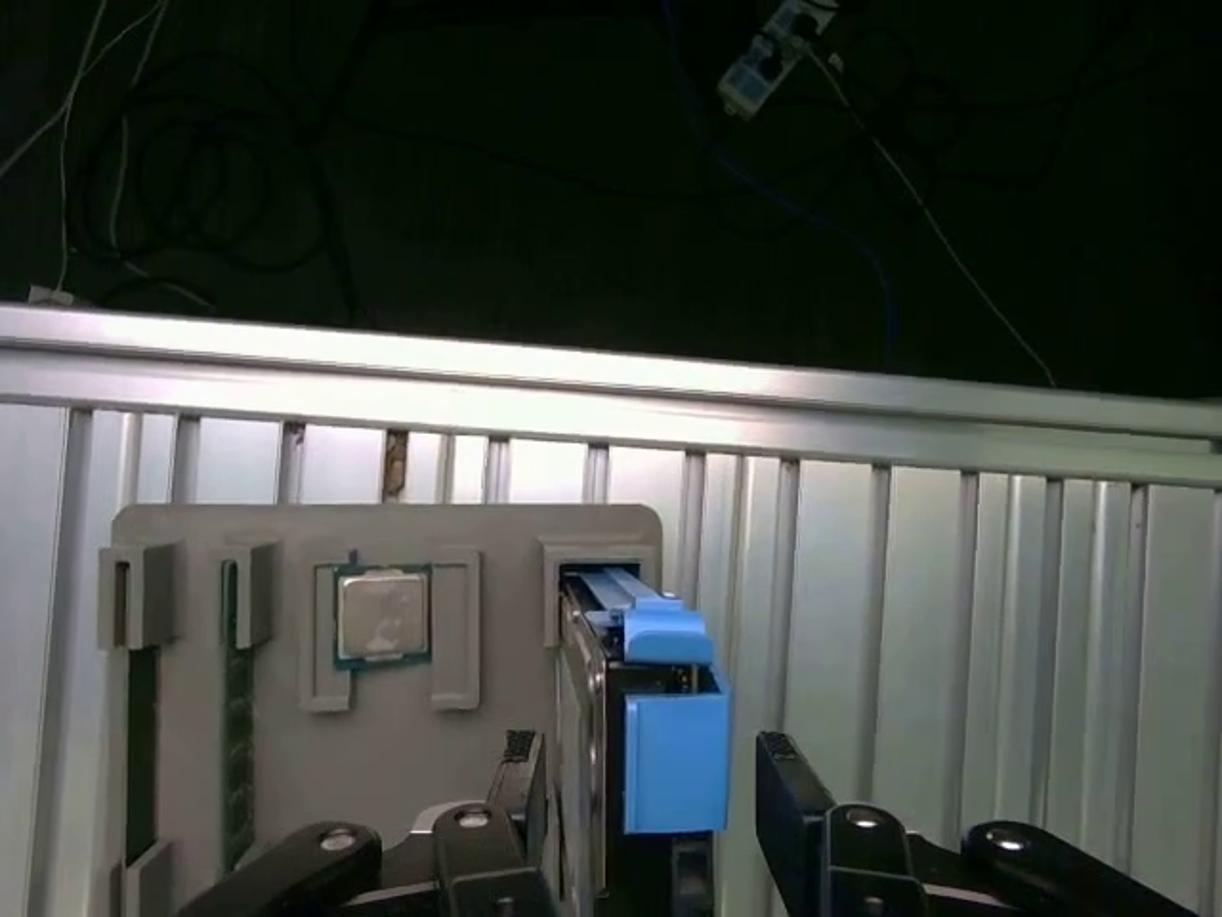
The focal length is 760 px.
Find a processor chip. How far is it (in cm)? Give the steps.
Pixel: (379, 600)
Edges: (382, 568), (382, 663)
Span in the image = 663 - 568 = 95 px
Physical span ≈ 3.6 cm
Distance = focal length · physical span / span in the image = 760 · 3.6 / 95 = 28.8 cm
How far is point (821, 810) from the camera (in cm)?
11.5
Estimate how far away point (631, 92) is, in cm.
117.4
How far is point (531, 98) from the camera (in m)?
1.158
